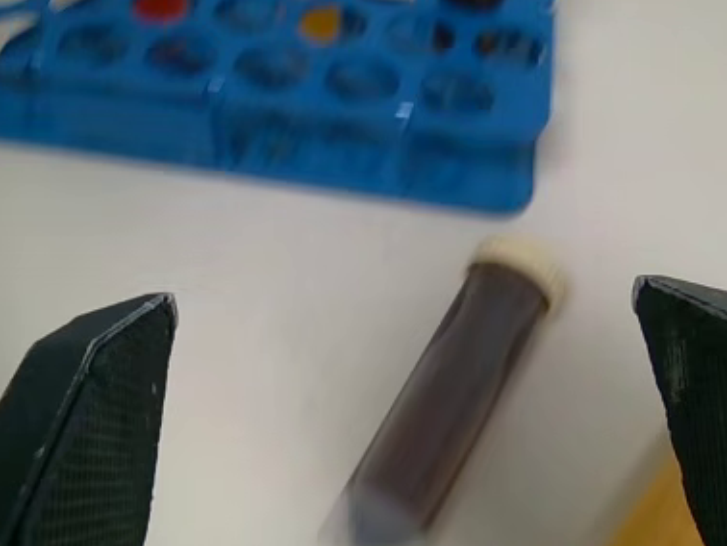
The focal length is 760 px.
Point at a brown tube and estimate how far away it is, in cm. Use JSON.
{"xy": [401, 483], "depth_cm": 20.2}
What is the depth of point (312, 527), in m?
0.21
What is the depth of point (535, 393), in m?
0.24
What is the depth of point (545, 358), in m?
0.25
